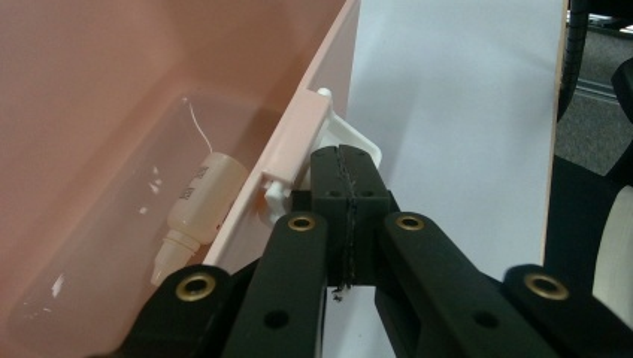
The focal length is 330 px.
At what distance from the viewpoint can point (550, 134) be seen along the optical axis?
249 mm

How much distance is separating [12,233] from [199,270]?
7.49 inches

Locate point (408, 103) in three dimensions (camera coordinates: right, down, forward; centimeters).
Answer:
(7.5, -6.2, 26.6)

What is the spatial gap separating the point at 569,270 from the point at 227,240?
337 millimetres

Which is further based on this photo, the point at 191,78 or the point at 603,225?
the point at 603,225

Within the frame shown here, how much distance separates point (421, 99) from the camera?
26.8cm

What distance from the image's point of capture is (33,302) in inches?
7.47

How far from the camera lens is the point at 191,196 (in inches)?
8.46

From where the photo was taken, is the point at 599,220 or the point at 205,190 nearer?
the point at 205,190

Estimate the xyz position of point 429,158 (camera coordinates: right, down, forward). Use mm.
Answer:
(83, -15, 238)

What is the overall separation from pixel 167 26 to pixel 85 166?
0.113 meters

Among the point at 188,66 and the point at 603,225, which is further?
the point at 603,225

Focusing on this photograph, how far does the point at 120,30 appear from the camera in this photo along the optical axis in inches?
8.33

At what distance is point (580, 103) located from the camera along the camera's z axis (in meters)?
1.080

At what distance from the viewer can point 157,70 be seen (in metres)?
0.250

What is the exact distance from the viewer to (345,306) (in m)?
0.188

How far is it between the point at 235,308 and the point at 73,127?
0.201m

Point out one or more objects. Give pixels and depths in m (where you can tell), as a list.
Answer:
- small bottle [194, 203]: 0.212 m
- latch [368, 145]
